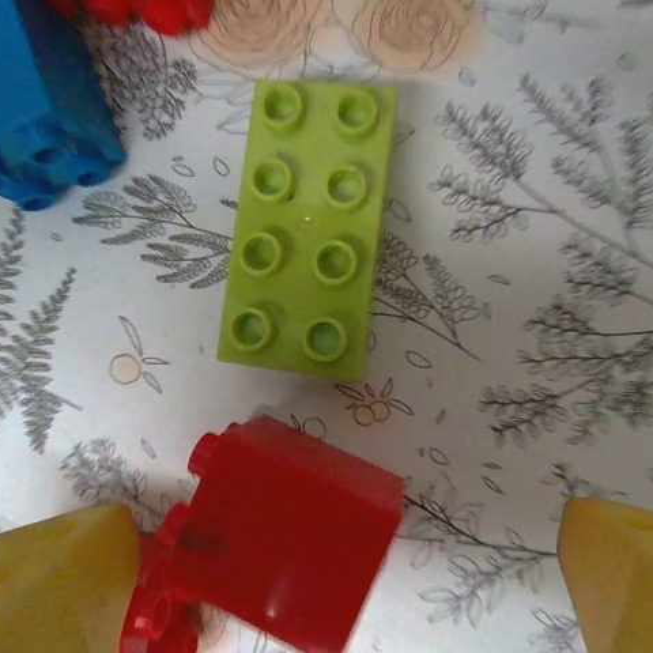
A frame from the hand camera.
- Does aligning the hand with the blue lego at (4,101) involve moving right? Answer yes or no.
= No
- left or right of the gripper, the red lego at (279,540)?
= left
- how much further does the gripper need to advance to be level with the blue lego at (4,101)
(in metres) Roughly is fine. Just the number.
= 0.05
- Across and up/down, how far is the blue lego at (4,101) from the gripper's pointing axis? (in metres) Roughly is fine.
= left: 0.07 and up: 0.07
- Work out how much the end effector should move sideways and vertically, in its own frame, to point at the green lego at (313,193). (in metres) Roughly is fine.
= left: 0.01 and up: 0.05
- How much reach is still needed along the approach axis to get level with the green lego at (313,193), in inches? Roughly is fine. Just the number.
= 2
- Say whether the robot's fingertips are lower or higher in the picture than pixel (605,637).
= Higher
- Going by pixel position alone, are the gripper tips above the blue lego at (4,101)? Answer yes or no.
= No
